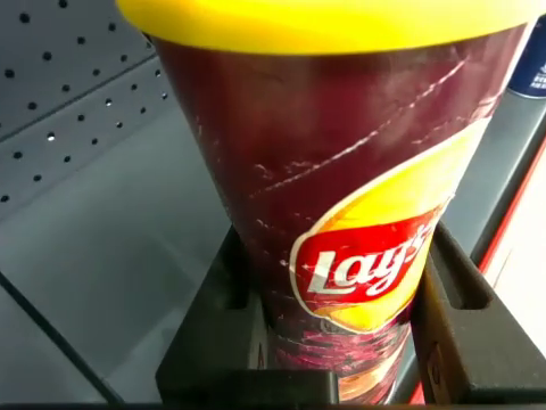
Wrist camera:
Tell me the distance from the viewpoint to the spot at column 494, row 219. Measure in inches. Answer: 10.6
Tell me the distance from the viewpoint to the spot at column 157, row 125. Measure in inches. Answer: 13.8
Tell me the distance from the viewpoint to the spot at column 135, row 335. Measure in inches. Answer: 9.2
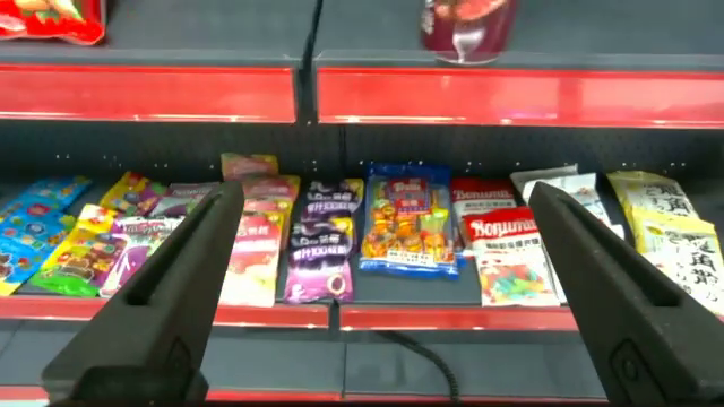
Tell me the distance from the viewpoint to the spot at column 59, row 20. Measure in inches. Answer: 11.3
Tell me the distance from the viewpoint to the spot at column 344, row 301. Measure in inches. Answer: 23.3
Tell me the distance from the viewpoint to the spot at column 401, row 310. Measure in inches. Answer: 23.3
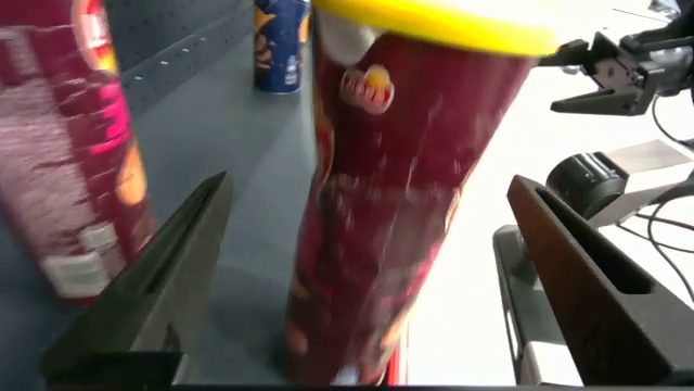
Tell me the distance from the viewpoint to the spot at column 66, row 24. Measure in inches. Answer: 5.4
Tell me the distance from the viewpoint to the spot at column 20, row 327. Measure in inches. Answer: 8.3
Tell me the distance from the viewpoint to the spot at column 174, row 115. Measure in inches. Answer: 16.2
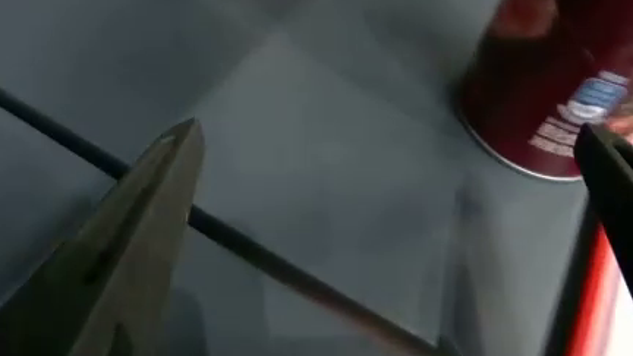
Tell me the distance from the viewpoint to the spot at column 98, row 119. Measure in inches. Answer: 6.7
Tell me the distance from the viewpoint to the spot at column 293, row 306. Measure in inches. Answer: 5.5
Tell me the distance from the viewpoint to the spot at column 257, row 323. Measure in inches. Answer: 5.4
